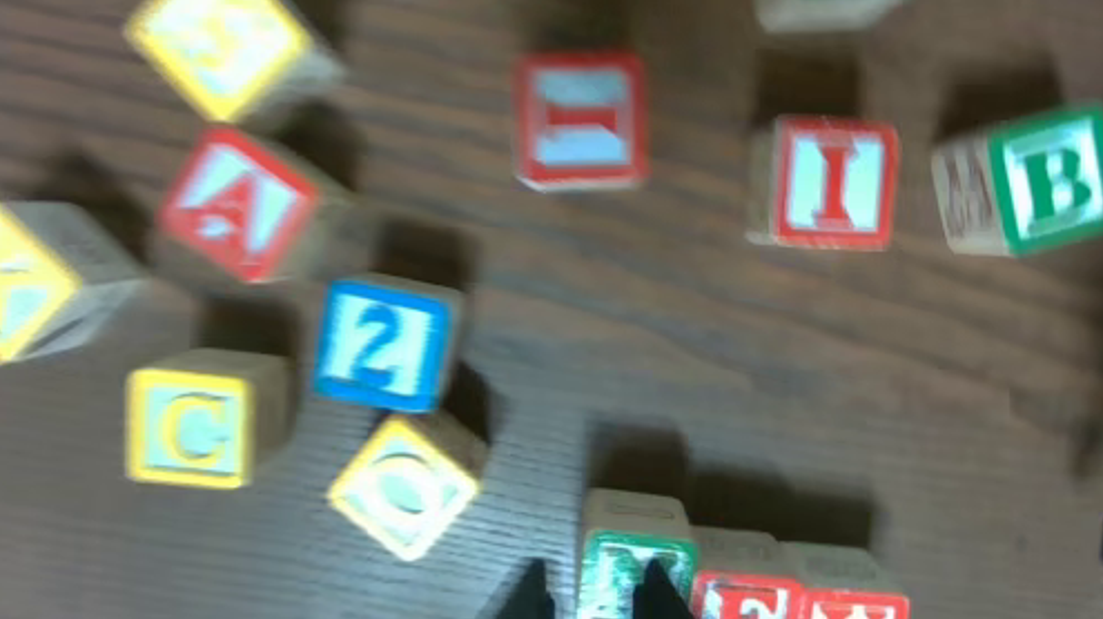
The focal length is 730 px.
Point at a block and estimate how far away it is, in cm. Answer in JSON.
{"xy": [25, 279], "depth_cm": 17.7}
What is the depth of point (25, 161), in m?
0.202
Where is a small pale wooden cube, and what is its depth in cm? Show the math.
Position in the image: (208, 397)
Edges: (209, 350), (209, 488)
Span in the image = 488 - 350 = 138 px
True span ≈ 3.8 cm
Depth = focal length × true span / span in the image = 730 × 3.8 / 138 = 20.1 cm
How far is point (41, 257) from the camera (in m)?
0.176
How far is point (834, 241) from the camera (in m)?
0.181
